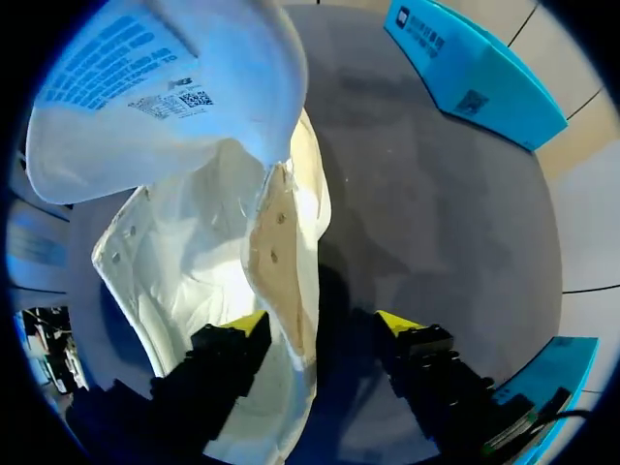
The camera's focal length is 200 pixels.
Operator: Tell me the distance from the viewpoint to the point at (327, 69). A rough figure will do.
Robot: approximately 21 centimeters
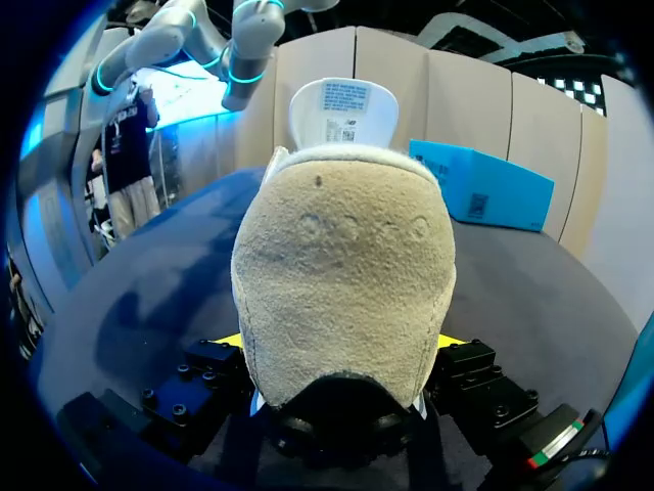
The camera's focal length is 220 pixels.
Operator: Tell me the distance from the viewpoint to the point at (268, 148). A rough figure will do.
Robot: approximately 178 centimeters
